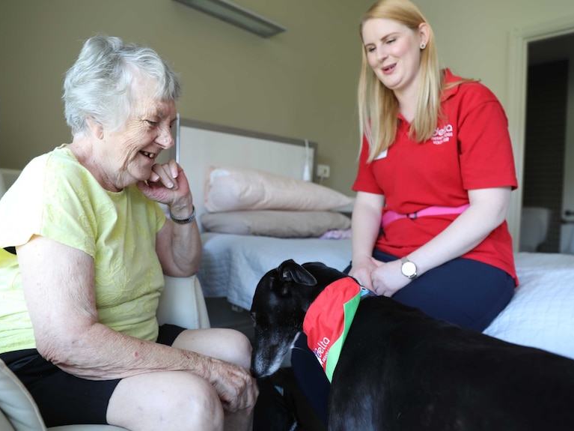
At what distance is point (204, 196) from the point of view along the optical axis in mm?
2505

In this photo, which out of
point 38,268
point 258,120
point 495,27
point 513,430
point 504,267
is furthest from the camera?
point 495,27

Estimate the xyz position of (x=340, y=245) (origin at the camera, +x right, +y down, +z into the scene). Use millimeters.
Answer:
(257, 145, 2031)

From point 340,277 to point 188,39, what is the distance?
206 cm

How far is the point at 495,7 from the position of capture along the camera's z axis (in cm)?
361

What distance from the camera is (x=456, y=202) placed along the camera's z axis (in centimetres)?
127

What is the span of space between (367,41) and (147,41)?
147 cm

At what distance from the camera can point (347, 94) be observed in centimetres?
384

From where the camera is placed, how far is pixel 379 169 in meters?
1.44

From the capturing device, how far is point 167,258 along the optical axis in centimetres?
133

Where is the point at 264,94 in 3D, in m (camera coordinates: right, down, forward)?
(-0.17, -0.89, 3.09)

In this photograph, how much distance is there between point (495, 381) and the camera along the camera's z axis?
651 mm

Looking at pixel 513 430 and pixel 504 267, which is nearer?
pixel 513 430

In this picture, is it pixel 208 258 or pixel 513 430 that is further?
pixel 208 258

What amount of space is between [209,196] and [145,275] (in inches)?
53.3

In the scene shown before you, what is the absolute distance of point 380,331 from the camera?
0.88 m

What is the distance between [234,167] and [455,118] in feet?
4.83

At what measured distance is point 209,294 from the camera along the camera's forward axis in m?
2.05

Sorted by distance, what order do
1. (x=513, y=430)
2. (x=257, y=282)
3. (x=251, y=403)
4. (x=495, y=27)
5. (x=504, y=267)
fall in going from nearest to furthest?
(x=513, y=430) → (x=251, y=403) → (x=504, y=267) → (x=257, y=282) → (x=495, y=27)

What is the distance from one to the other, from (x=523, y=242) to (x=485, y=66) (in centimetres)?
252

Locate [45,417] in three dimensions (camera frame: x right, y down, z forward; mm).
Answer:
(-478, 399, 821)

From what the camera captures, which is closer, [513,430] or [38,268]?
[513,430]

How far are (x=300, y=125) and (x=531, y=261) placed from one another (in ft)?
6.80
